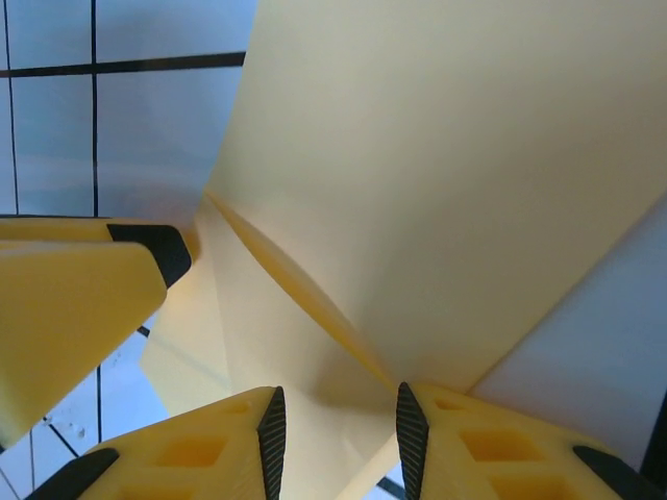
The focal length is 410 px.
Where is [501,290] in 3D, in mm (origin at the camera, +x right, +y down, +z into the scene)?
(32, 7, 79)

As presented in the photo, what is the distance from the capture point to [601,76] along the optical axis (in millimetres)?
66

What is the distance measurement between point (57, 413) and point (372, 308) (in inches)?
9.22

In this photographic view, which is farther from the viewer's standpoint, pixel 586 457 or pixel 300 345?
pixel 300 345

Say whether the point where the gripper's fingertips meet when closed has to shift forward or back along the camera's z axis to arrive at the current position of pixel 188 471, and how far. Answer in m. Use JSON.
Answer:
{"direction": "back", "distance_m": 0.034}

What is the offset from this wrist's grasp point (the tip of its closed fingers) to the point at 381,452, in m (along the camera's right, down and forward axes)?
(0.010, 0.014, 0.007)

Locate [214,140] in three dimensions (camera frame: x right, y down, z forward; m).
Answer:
(-0.036, -0.035, 0.125)

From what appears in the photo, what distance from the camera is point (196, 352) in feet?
0.471

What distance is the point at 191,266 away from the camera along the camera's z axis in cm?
13.5

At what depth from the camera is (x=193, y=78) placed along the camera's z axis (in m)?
0.128

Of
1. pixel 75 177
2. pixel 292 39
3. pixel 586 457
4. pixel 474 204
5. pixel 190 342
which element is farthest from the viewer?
pixel 75 177

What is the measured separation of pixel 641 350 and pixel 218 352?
0.114 metres

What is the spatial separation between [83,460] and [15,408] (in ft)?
0.064

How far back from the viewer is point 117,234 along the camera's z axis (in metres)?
0.127

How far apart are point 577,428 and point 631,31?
6.7cm

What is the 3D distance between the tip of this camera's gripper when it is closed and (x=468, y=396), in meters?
0.028

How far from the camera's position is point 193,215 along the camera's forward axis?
13.6cm

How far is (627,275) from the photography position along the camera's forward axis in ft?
0.218

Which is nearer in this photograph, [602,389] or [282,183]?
[602,389]

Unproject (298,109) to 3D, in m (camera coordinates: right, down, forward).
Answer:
(-0.009, -0.037, 0.104)

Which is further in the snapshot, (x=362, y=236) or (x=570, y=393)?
(x=362, y=236)

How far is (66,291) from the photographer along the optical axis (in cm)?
7.7

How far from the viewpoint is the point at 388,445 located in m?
0.099

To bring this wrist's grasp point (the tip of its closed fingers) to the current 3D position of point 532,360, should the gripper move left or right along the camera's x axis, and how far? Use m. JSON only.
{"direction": "right", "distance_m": 0.035}

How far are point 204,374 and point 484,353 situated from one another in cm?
9.9

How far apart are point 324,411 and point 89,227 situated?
0.091 m

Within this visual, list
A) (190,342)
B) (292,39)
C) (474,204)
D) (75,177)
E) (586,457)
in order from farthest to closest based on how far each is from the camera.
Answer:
(75,177)
(190,342)
(292,39)
(474,204)
(586,457)
